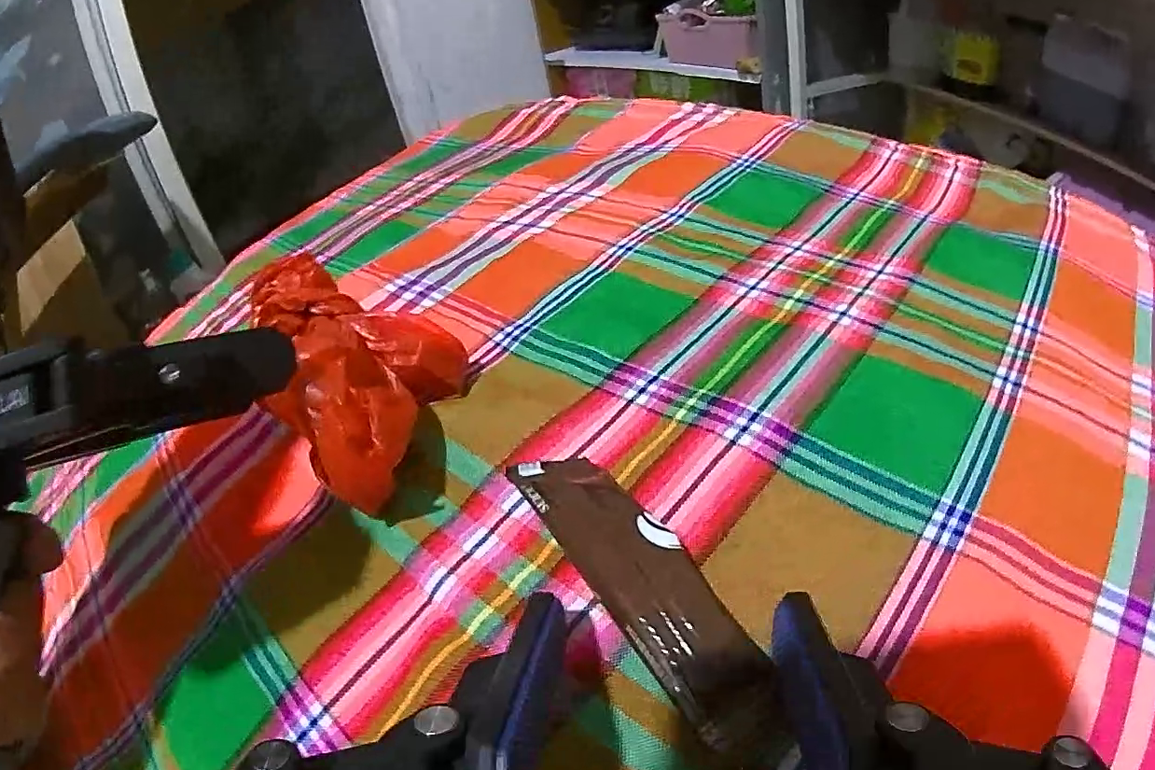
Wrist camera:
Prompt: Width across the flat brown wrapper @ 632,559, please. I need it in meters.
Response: 0.023 m.

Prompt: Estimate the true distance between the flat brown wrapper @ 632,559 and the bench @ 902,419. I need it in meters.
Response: 0.088 m.

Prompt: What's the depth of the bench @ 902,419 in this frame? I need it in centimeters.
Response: 15.6 cm.

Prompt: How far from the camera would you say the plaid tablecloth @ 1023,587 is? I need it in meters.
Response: 0.117 m.

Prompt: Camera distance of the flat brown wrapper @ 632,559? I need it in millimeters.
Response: 130 mm.

